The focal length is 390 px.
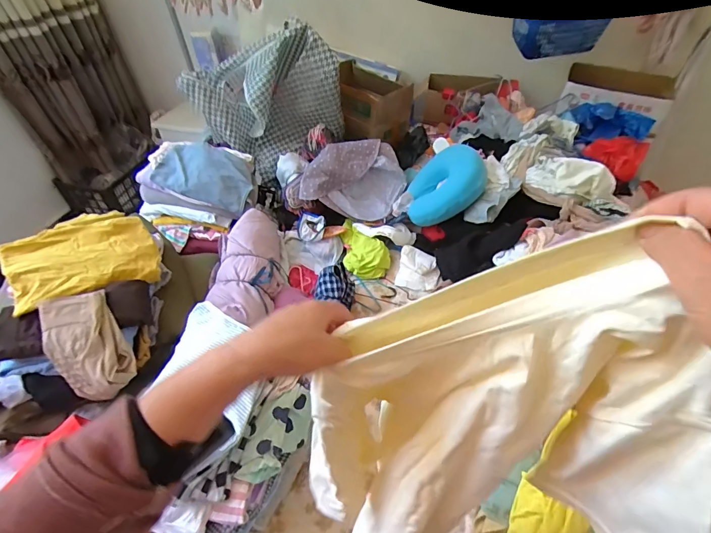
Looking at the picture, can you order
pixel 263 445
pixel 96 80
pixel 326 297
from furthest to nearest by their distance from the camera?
pixel 96 80, pixel 326 297, pixel 263 445

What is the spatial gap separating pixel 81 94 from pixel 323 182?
1.37m

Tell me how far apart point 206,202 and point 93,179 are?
114.6 cm

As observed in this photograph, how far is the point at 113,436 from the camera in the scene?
0.26 metres

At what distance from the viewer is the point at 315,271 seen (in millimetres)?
1172

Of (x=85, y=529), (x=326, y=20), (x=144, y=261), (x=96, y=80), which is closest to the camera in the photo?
(x=85, y=529)

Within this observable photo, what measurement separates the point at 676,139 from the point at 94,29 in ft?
9.25

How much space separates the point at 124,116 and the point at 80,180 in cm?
42.3

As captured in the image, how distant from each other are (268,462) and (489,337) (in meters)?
0.51

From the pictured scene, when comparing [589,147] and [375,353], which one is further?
[589,147]

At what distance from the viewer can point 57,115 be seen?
1.80m

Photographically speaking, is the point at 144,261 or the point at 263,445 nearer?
the point at 263,445

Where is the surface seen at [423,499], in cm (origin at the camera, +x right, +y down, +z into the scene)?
(6.8, 23.2, 39.1)

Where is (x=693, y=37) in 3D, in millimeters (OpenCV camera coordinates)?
(1085, -737, 1262)

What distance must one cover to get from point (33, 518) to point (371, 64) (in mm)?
1693

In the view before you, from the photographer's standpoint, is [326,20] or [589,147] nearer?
[589,147]

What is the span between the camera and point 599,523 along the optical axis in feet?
1.12

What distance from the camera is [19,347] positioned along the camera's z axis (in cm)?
74.0

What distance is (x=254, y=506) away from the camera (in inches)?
26.10

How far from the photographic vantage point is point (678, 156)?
1939 millimetres

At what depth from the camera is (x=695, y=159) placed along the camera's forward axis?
6.210 feet

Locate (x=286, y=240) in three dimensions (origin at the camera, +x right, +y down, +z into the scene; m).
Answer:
(-0.218, -0.083, 1.236)

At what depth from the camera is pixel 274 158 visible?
4.684 feet
